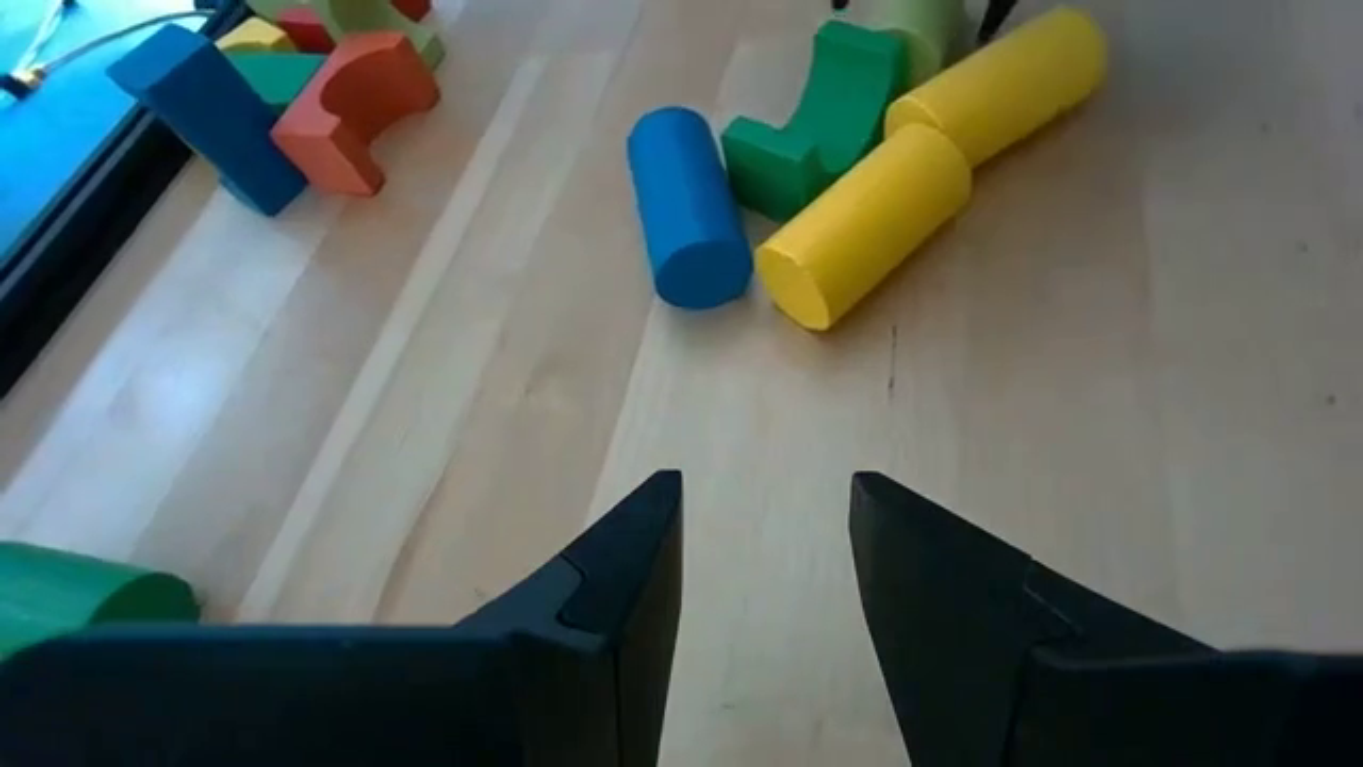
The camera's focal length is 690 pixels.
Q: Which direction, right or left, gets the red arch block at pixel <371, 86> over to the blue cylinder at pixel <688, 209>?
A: right
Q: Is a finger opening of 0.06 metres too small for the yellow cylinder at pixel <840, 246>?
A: no
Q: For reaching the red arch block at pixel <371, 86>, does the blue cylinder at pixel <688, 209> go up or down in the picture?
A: up
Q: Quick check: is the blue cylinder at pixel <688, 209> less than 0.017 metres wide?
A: no
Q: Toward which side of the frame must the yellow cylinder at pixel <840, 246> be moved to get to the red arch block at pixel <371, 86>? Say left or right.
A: left
